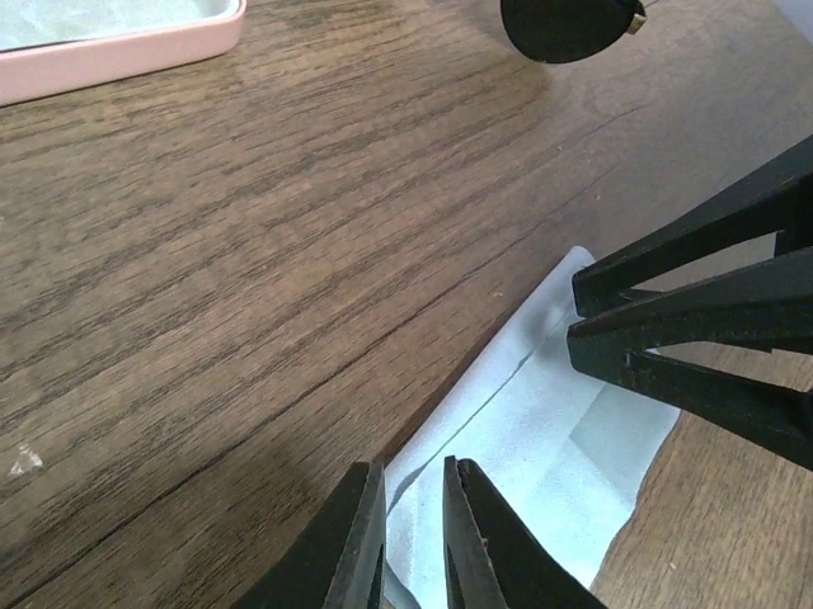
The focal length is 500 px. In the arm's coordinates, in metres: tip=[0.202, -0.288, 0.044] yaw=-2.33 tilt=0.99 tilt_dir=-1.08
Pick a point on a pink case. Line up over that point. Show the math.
Pink case: at (34, 72)
Going straight down, the gripper lands at: (355, 507)
Offset right in the picture ~ -0.093 m
Offset up in the picture ~ 0.097 m
Picture right, in the arm's axes = (cos(yaw), sin(yaw)) = (cos(-2.33), sin(-2.33)) = (-0.688, -0.725)
Picture up, in the arm's axes = (-sin(yaw), cos(yaw)) = (0.725, -0.688)
Move = offset right * picture right + offset up * picture up = -0.093 * (-0.688, -0.725) + 0.097 * (0.725, -0.688) = (0.134, 0.001) m
Goal = tip + move = (0.202, -0.288) + (0.134, 0.001) = (0.336, -0.287) m
Distance to move = sqrt(0.134**2 + 0.001**2) = 0.134 m
Lined up to begin with (within 0.02 m)? 0.134 >= 0.02, so no
